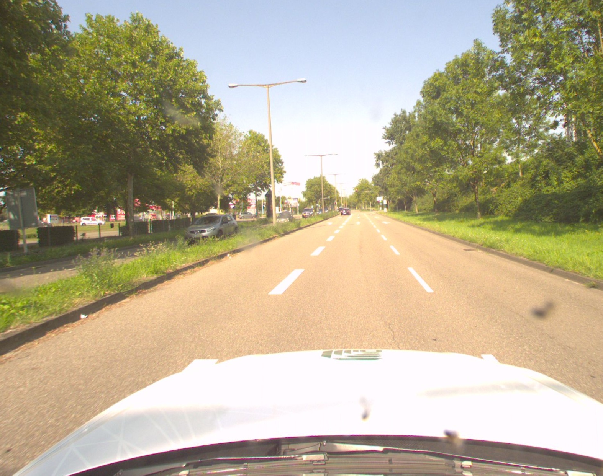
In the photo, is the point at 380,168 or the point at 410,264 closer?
the point at 410,264

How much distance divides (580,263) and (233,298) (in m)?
7.11

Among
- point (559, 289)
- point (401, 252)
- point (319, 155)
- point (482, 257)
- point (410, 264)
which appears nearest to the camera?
point (559, 289)

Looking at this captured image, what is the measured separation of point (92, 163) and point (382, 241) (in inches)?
637

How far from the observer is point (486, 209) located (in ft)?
101

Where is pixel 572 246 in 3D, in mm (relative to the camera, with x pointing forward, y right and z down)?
(10159, 8071, 259)

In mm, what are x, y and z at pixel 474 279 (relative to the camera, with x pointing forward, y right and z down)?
(7720, 3778, 893)

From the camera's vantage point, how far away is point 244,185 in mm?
51002

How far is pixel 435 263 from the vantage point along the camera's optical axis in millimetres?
10232

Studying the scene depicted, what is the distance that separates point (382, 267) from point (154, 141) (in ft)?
74.1

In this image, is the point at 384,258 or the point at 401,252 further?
the point at 401,252

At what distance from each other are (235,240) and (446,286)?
11.1 meters

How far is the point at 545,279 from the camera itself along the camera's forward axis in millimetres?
7492

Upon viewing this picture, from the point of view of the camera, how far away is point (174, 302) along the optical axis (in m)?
7.01

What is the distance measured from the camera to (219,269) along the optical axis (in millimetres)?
10525

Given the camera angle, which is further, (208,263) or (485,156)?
(485,156)

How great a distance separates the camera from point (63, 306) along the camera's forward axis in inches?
239

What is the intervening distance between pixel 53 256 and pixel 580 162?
90.4ft

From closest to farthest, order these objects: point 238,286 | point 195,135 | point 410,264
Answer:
point 238,286 < point 410,264 < point 195,135

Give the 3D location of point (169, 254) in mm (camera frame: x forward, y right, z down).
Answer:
(11573, -3768, 430)

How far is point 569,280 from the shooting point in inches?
284

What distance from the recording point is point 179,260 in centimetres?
1081

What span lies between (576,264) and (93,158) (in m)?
23.5
